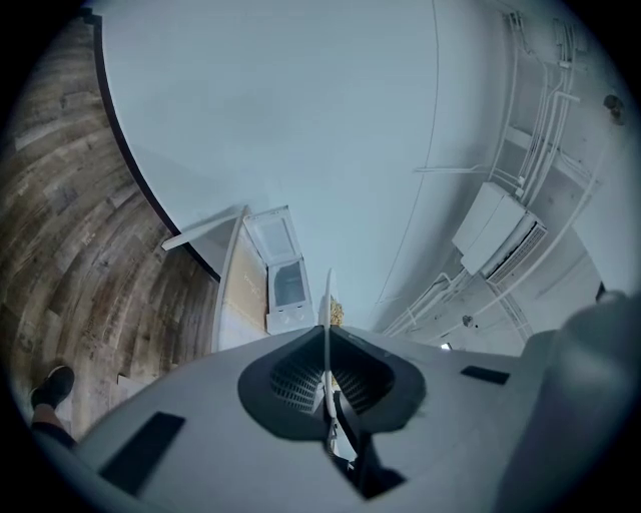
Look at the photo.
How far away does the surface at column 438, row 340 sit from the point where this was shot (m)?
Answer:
2.403 m
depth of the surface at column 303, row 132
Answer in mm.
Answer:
706 mm
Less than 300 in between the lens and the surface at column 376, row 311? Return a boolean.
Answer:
true
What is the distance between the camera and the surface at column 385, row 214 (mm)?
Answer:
1295 mm
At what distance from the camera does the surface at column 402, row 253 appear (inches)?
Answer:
71.9 in
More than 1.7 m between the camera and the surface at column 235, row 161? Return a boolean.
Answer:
false
